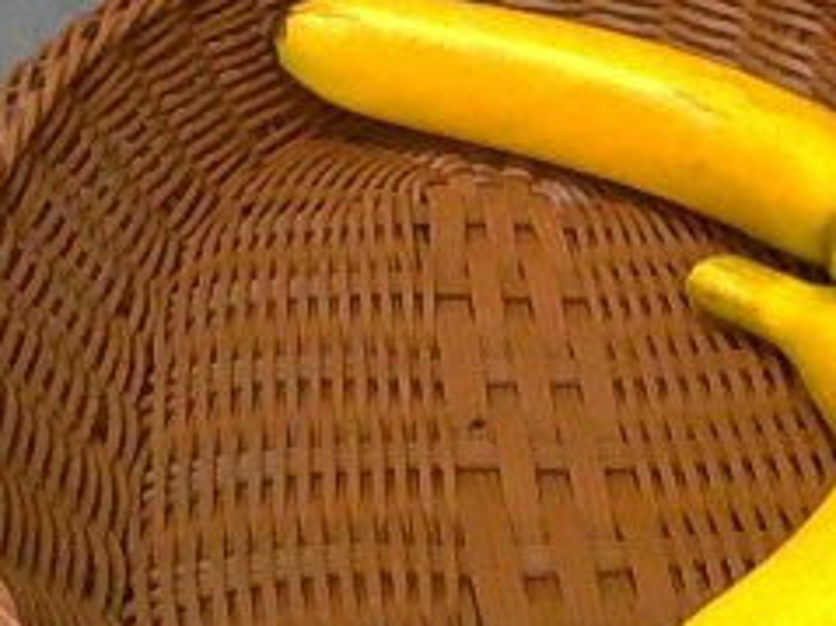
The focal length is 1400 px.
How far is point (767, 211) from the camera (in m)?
0.343
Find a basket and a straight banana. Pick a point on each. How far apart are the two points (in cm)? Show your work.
Basket: at (344, 435), depth ≈ 31.5 cm
Straight banana: at (662, 120), depth ≈ 36.7 cm
Gap in the image plane ≈ 11.1 cm
Depth gap = 36.7 − 31.5 = 5.2 cm
Distance = √(gap in the image plane² + depth gap²) = √(11.1² + 5.2²) = 12.3 cm
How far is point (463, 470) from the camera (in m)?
0.305
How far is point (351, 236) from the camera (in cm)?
38.3
